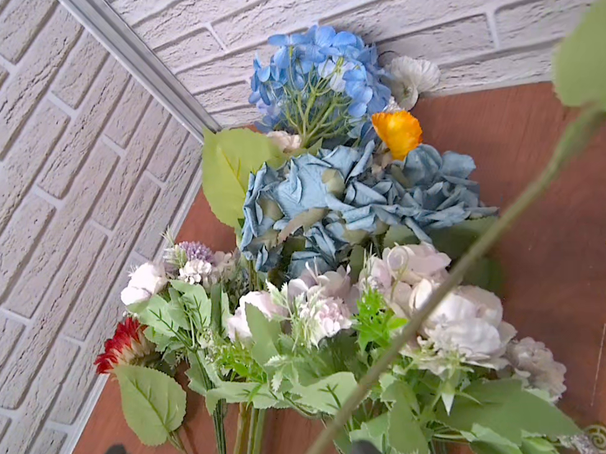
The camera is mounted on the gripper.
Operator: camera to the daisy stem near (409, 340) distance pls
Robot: 22.7 cm
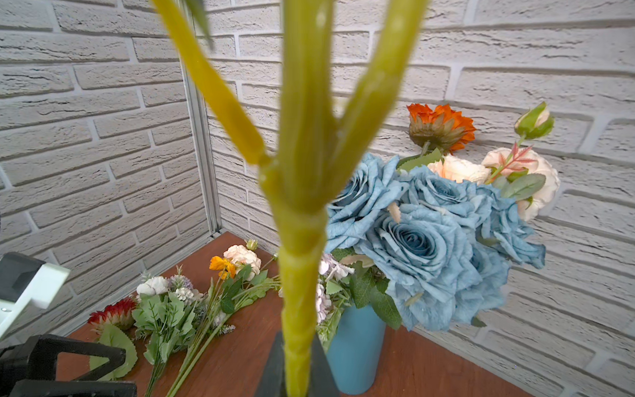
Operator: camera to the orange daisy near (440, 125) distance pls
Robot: 35.8 cm
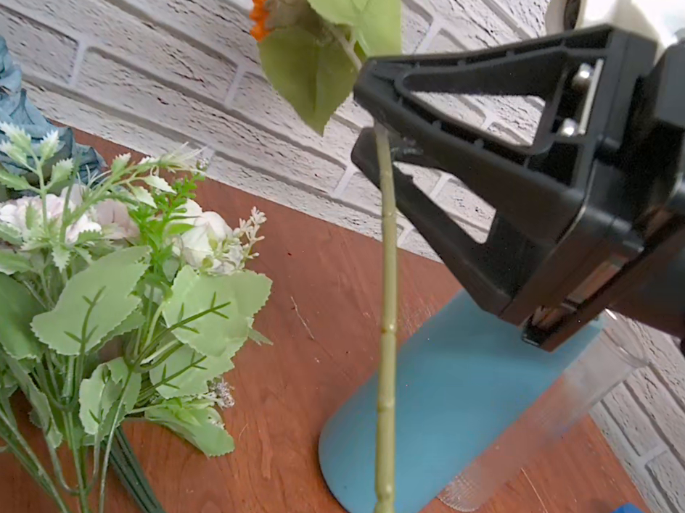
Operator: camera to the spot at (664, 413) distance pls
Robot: 66.0 cm
